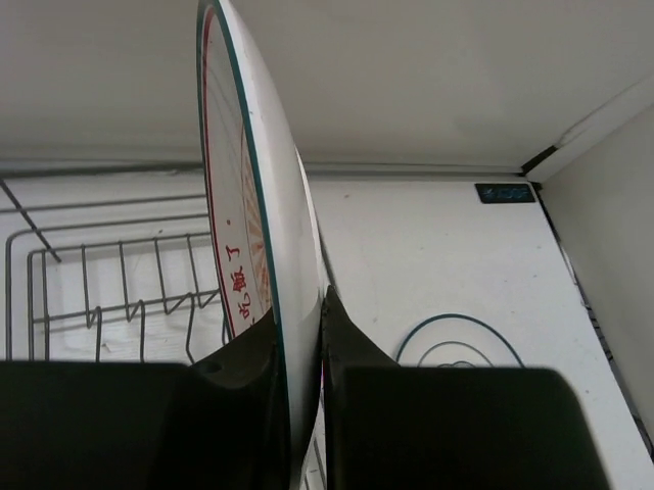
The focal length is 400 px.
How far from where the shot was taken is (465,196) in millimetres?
568

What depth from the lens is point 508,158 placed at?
2.010 feet

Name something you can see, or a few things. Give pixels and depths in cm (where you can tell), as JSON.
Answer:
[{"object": "plate", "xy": [231, 204]}, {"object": "rack", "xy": [102, 285], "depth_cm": 36.8}]

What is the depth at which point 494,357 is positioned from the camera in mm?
473

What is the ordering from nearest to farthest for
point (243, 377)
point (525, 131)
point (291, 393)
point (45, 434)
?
point (45, 434), point (243, 377), point (291, 393), point (525, 131)

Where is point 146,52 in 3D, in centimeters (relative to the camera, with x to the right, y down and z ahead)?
(-14.0, -15.4, 30.7)

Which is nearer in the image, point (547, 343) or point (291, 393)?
point (291, 393)

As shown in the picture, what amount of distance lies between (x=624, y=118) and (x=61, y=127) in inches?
26.75

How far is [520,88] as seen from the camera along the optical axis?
0.447 metres

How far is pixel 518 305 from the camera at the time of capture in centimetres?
51.9

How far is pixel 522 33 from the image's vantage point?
14.59 inches

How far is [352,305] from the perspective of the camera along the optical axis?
1.447 ft

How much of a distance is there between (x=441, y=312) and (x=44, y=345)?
1.316ft

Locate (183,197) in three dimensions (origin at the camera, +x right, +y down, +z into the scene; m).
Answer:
(-0.153, -0.057, 0.426)

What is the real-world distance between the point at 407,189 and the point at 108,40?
37.0cm

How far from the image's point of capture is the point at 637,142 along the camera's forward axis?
21.39 inches

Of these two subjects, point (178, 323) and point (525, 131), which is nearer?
point (178, 323)

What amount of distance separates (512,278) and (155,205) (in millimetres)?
451
